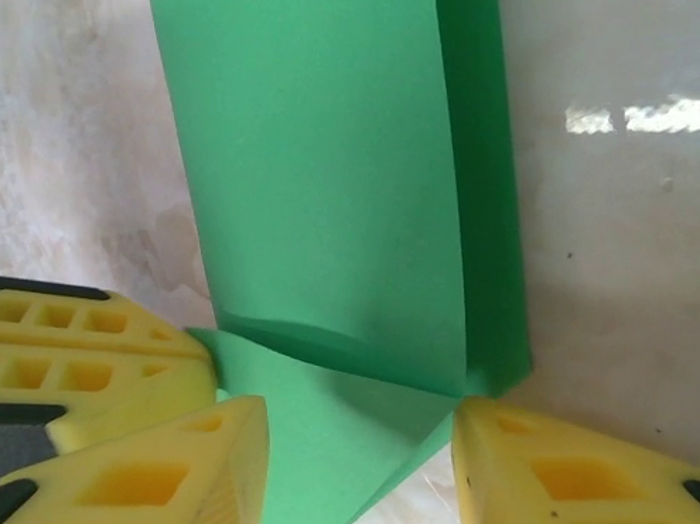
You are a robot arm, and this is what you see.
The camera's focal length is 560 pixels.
Prompt: The green paper at pixel (324, 4): still ahead of the fingertips after they advance 2 centimeters in the direction they face?
Response: Yep.

Prompt: pointing line of jaws within 3 centimeters of the green paper at pixel (324, 4)
Response: Nope.

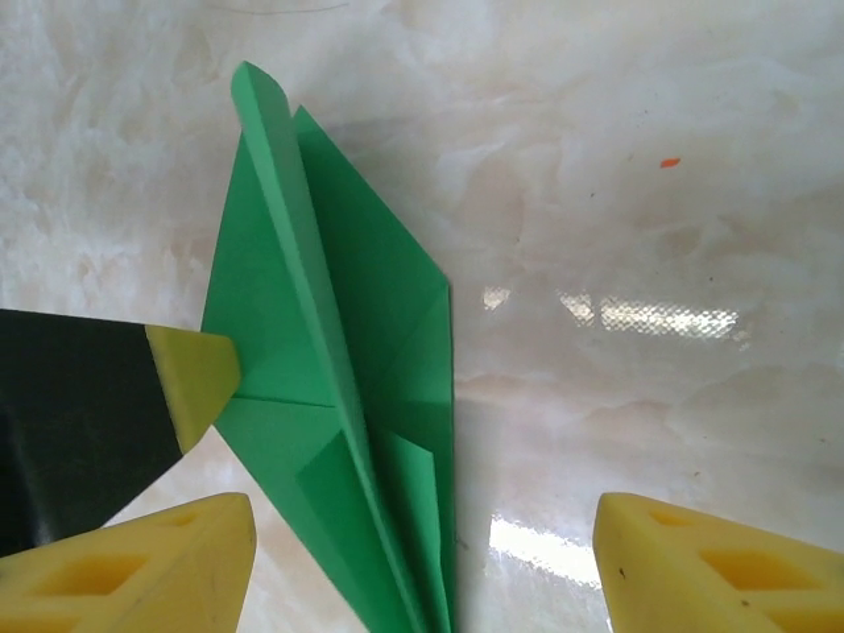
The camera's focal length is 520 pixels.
Prompt: The green paper at pixel (359, 342): still ahead of the fingertips after they advance 20 centimeters in the direction they face?
Response: Nope.

Prompt: pointing line of jaws within 5 centimeters of the green paper at pixel (359, 342)
Response: Yep.

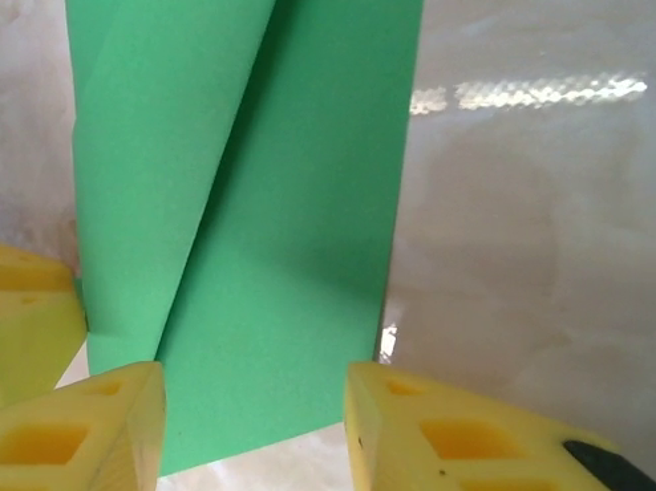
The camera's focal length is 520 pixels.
Prompt: The green paper at pixel (245, 84): still ahead of the fingertips after they advance 1 centimeter in the direction they face?
Response: Yep.

